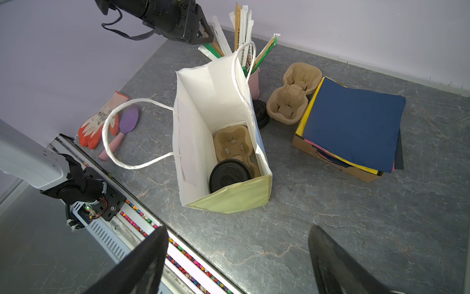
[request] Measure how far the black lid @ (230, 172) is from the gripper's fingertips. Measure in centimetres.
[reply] 22.2 centimetres
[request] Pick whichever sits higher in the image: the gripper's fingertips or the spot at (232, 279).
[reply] the gripper's fingertips
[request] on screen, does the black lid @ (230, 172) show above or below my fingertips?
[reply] above
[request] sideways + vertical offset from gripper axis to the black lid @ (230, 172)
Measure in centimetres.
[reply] left by 0.9 centimetres, down by 10.3 centimetres
